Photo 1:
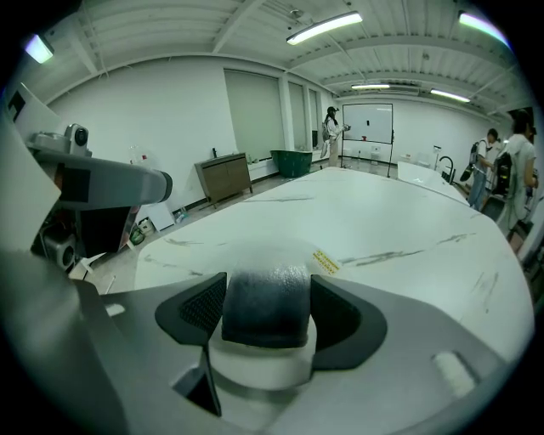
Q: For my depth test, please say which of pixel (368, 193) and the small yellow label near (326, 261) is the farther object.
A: Pixel (368, 193)
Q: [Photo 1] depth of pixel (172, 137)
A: Approximately 159.9 cm
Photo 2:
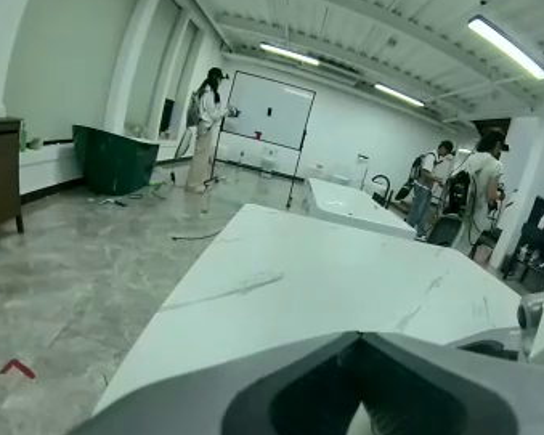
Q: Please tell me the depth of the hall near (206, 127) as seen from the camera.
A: Approximately 303.0 cm
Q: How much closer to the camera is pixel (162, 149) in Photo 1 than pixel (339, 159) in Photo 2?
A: 311.6 cm
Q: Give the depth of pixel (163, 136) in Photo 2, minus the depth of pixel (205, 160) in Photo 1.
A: 241.1 cm
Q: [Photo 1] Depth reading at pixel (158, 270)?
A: Approximately 15.1 cm
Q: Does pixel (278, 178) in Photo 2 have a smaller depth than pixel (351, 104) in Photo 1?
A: Nope
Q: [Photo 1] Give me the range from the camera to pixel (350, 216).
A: Approximately 21.9 cm
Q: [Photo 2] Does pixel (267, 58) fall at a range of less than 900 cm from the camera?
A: Yep
